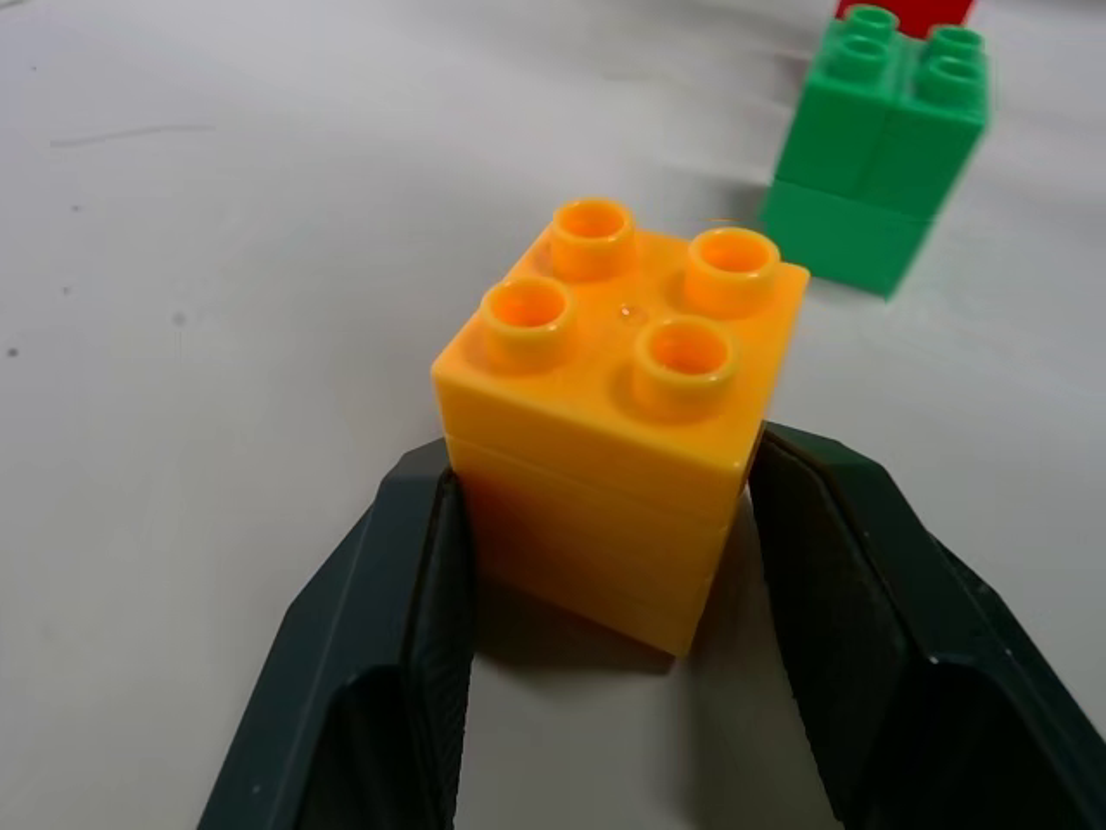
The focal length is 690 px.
(1) Am I right that the green cube at <854, 242> is wider than 4 centimetres? Yes or no?
Solution: No.
(2) Estimate the physical length of the green cube at <854, 242> from the picture. Don't use digits.
Solution: Three centimetres.
